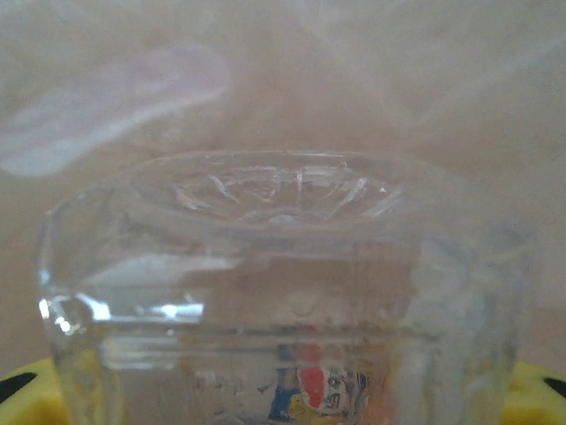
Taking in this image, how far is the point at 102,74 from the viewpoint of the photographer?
111mm

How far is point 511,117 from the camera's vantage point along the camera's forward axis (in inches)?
4.12

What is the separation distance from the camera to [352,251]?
0.230m

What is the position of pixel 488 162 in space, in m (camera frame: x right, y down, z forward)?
(0.075, -0.018, 0.125)

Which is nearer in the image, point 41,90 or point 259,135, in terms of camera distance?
point 41,90

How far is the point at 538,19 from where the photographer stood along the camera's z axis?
0.083 m

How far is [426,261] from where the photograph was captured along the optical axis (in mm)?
224

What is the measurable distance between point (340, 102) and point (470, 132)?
0.152ft

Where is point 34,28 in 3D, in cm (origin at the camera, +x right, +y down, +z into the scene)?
(-6.7, -5.0, 9.4)

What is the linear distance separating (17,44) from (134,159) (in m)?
0.061

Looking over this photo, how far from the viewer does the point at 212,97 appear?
134mm

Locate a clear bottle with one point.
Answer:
[283,292]

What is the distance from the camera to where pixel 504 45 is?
0.091 m

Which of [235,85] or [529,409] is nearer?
[529,409]

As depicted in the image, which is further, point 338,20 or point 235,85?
point 235,85

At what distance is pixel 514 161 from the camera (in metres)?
0.118

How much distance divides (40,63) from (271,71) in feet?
0.232

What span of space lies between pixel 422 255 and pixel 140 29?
19.8 cm
